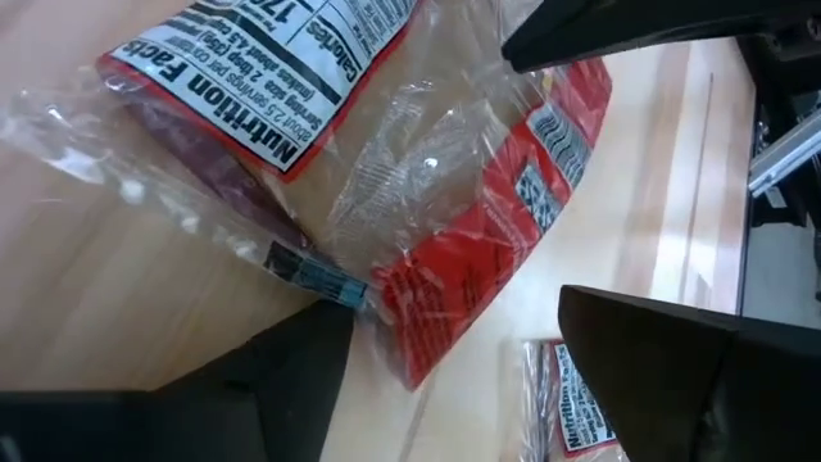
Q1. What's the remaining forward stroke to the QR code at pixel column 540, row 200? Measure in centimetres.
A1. About 2.1 cm

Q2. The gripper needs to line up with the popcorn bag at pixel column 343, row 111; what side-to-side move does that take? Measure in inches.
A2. Left by 1.1 in

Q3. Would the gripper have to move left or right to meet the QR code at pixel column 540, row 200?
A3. Right

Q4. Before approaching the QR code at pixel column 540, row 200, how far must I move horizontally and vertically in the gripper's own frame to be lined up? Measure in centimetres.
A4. Right by 2.7 cm, then up by 2.3 cm

